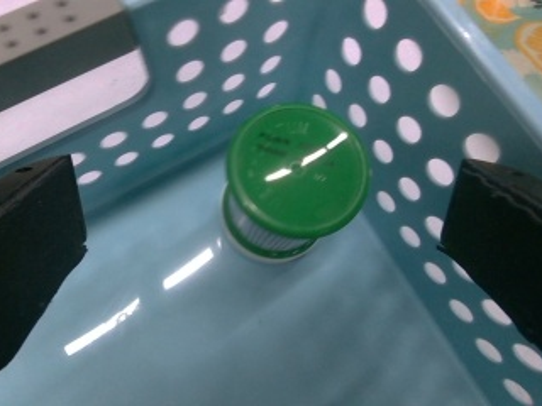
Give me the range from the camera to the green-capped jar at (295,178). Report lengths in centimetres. about 10.0cm
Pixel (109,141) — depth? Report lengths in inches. about 4.4in
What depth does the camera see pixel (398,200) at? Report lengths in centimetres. about 13.1cm
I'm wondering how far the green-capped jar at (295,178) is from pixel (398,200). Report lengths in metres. about 0.049m
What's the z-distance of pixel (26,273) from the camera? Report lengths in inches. about 2.5in
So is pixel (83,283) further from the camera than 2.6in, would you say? yes
